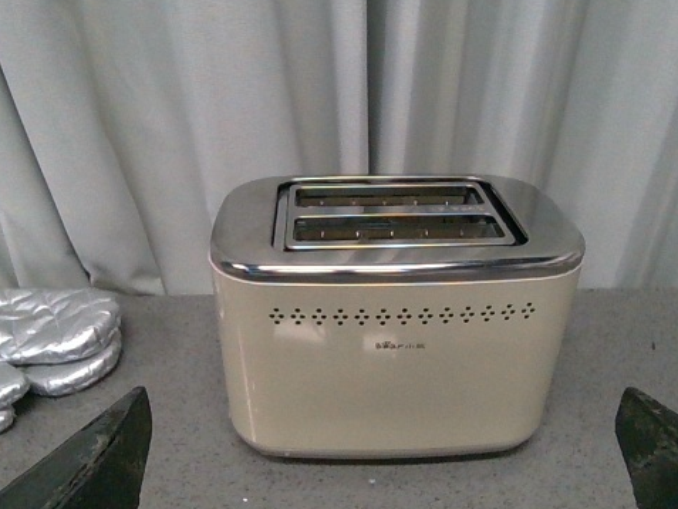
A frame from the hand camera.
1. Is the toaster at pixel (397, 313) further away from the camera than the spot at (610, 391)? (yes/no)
no
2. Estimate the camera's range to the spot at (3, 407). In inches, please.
17.8 in
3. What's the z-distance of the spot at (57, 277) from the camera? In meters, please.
0.612 m
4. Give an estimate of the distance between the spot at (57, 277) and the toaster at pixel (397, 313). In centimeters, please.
43.2 cm
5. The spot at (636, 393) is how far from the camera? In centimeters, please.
9.7 cm
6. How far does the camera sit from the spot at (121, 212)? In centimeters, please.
58.6 cm
